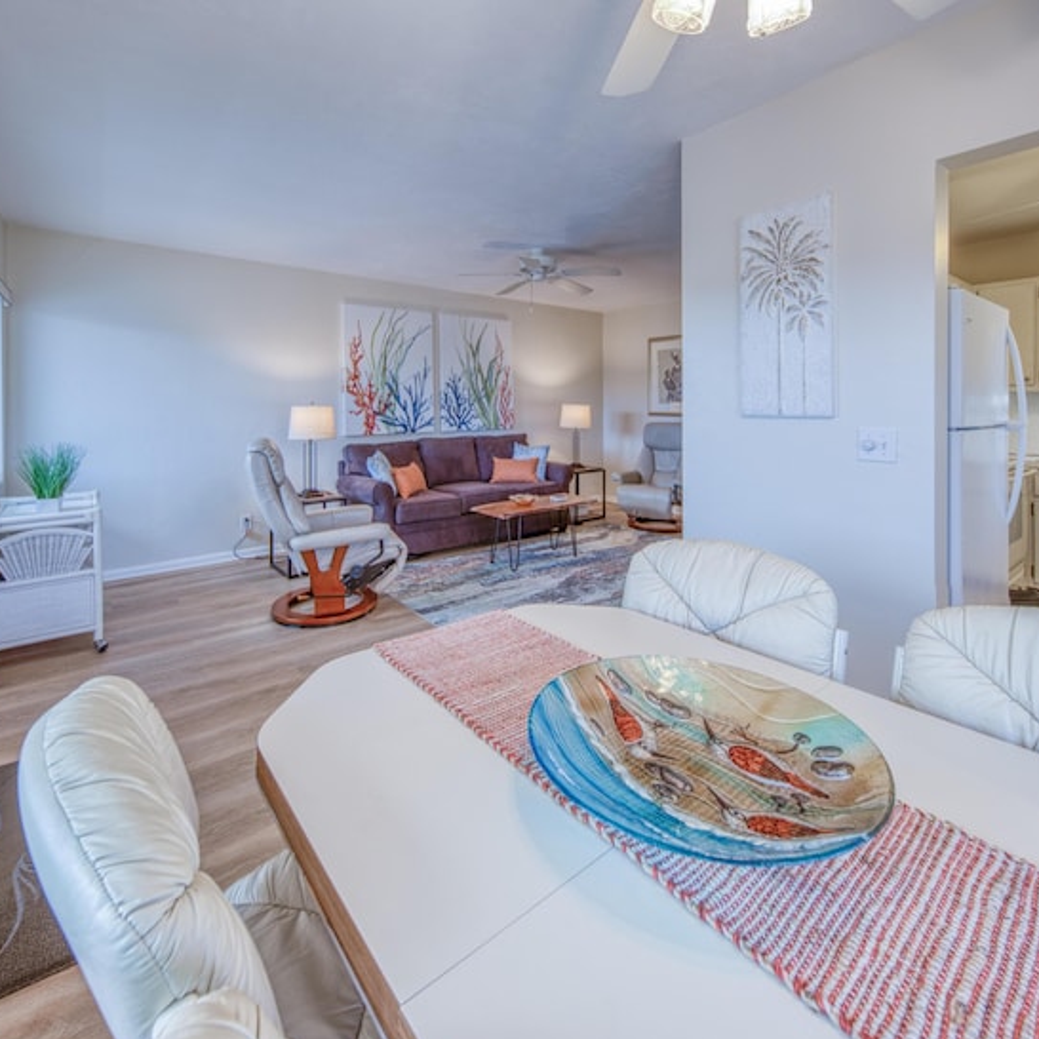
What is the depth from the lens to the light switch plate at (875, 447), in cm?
243.2
